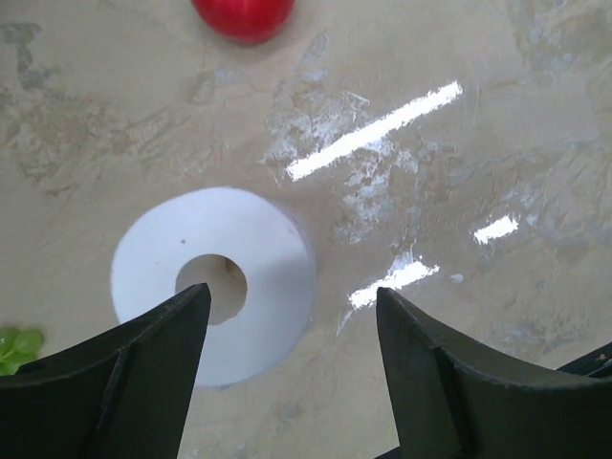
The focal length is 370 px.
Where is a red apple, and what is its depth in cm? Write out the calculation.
Position in the image: (247, 21)
Edge pixels: (205, 21), (286, 21)
Size in the image = 286 − 205 = 81 px
True size ≈ 5.8 cm
Distance from the camera = focal length × true size / size in the image = 370 × 5.8 / 81 = 26.5 cm
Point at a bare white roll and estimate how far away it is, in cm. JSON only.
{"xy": [232, 224], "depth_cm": 19.5}
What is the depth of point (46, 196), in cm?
31.1
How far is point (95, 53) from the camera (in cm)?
30.4
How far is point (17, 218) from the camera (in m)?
0.31
